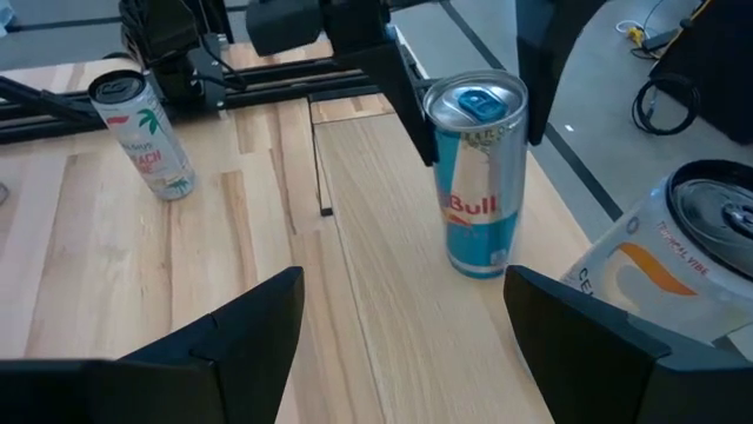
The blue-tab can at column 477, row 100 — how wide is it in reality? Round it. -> ~0.05 meters.
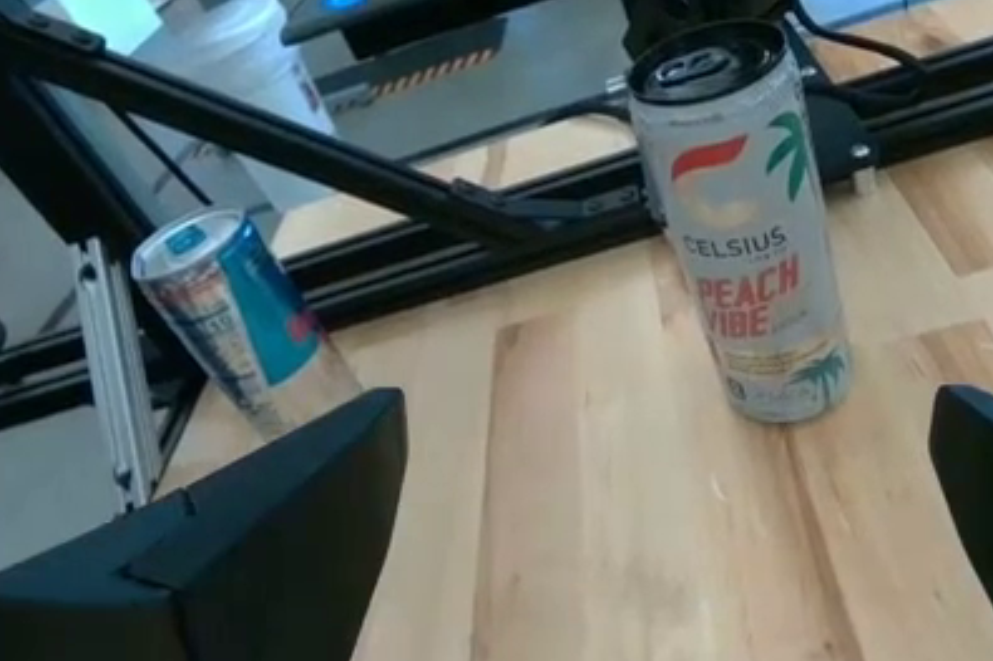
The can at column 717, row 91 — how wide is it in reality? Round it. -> ~0.05 meters.
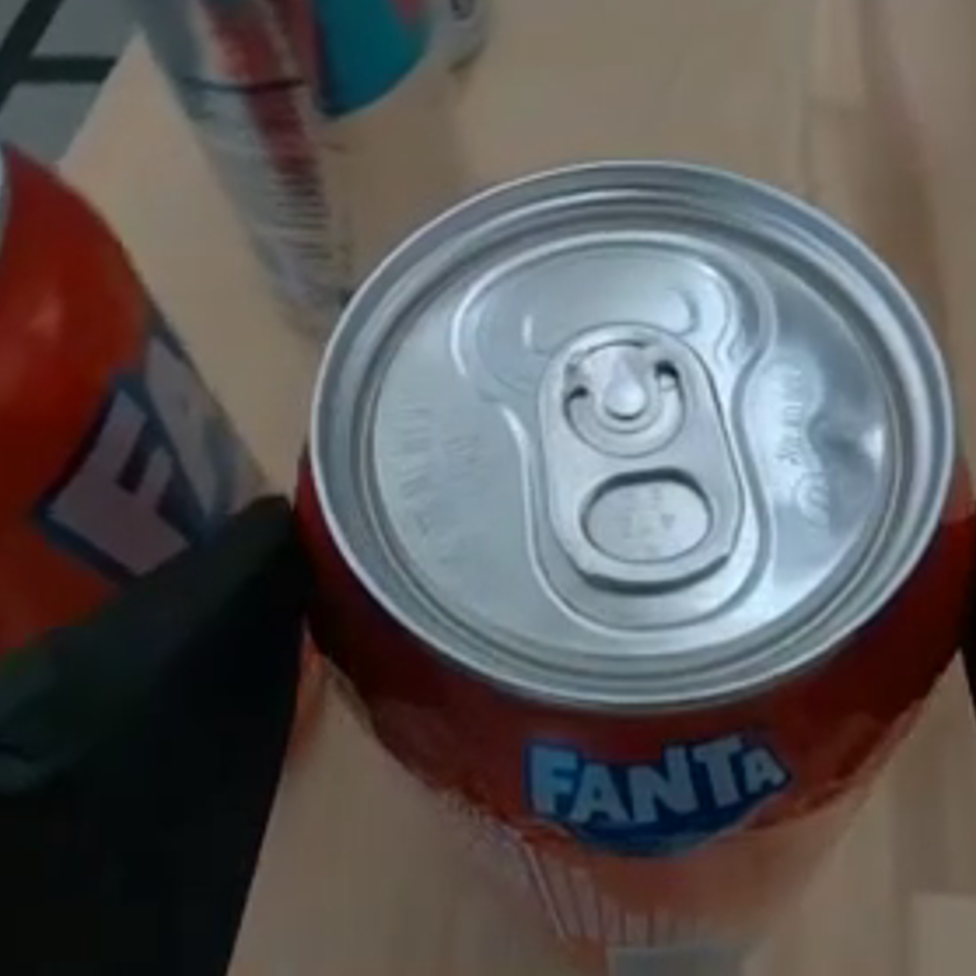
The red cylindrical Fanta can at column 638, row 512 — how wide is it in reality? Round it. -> ~0.06 meters.
